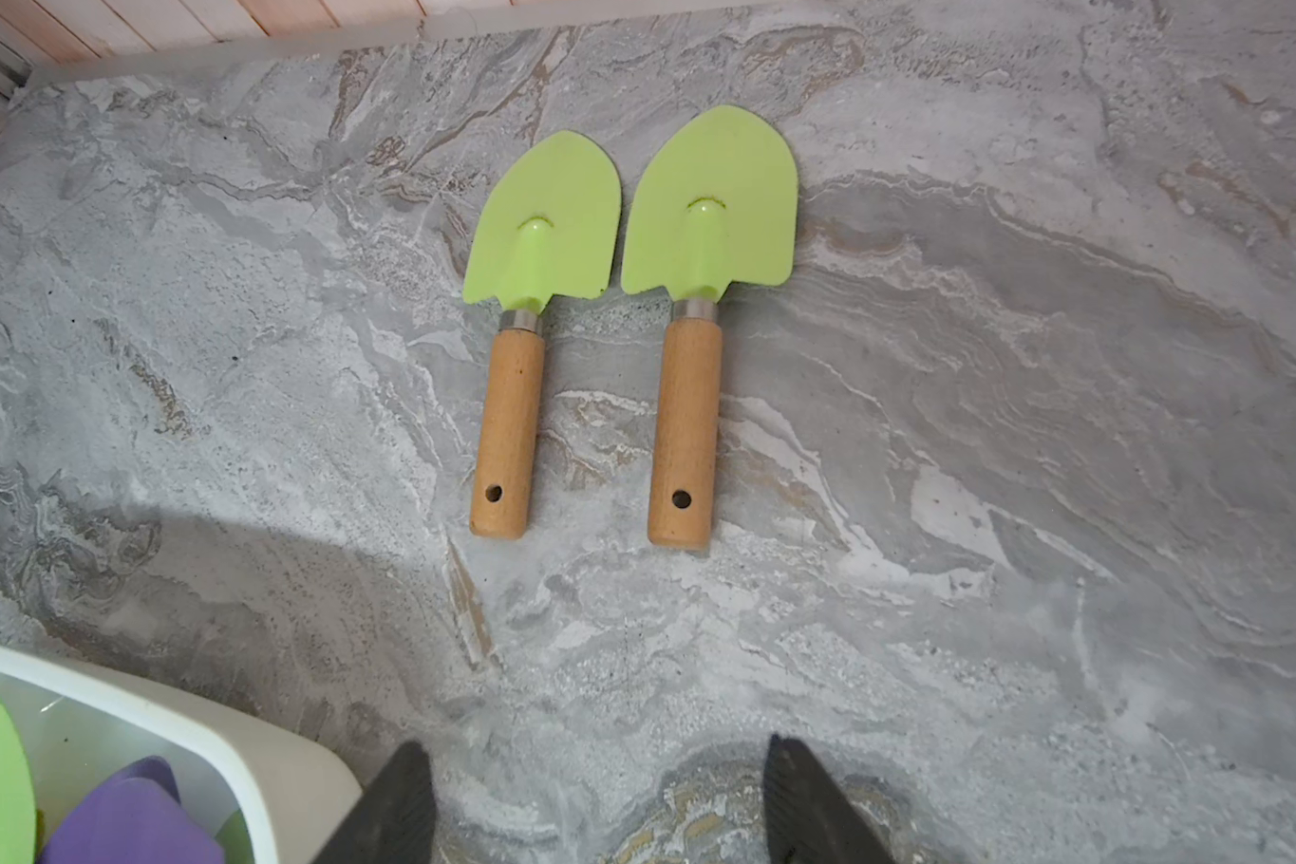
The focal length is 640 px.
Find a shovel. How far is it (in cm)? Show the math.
Position in the image: (714, 202)
Endpoints: (672, 547), (726, 105)
Apparent size = √((726 - 672)² + (547 - 105)²) = 445 px
True size ≈ 18.7 cm
Depth = focal length × true size / apparent size = 640 × 18.7 / 445 = 26.9 cm
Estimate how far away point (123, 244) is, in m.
0.40
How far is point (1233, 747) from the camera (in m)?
0.18
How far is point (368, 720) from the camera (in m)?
0.26
